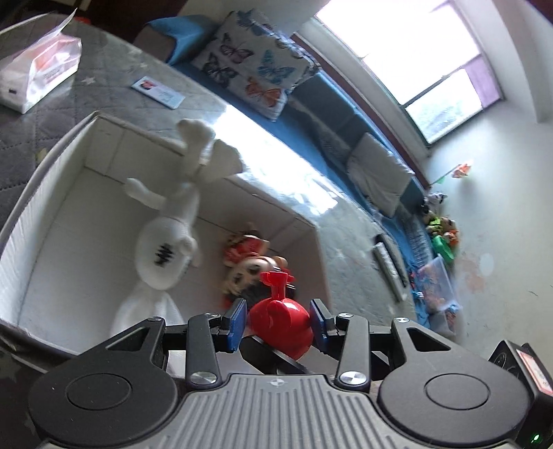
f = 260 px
Please verify whether the lens is less than 0.8 meters from point (490, 189).
nope
Does the gap between the lens and point (456, 217) exceed 0.9 meters?
yep
Which one's nearer, point (452, 252) or point (269, 29)?
point (269, 29)
quick check: point (338, 323) or point (404, 114) closer to cam?
point (338, 323)
What's the 3D distance point (404, 114) to point (84, 313) in m? Round it. Just the number.
3.0
0.27 meters: is point (84, 313) farther than that from the camera?
nope
What distance is there between point (456, 217) and point (338, 323) in m? Round it. Just the number.
2.6
